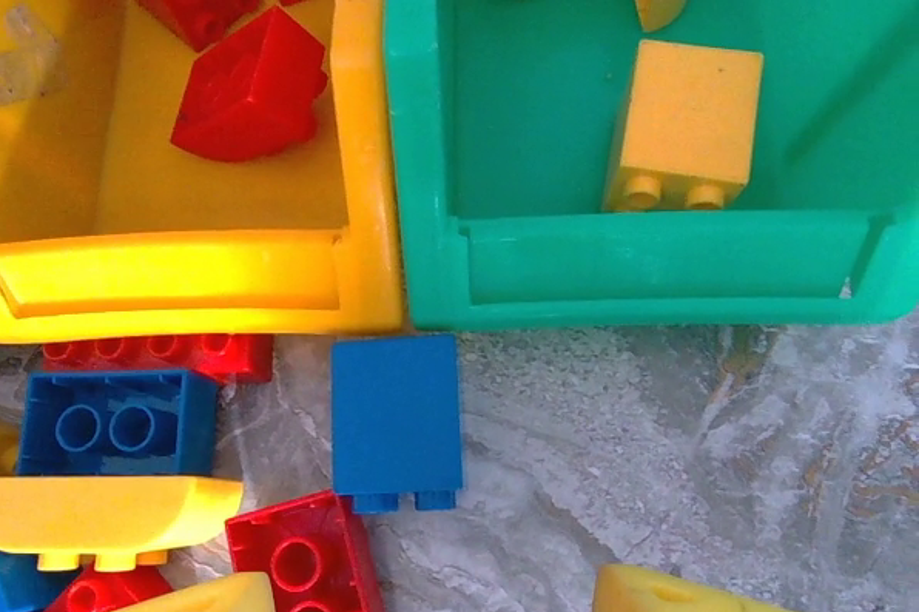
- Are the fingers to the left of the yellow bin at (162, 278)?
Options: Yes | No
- No
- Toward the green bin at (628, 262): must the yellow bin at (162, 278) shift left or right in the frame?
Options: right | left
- right
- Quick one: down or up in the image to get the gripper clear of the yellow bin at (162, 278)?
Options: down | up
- down
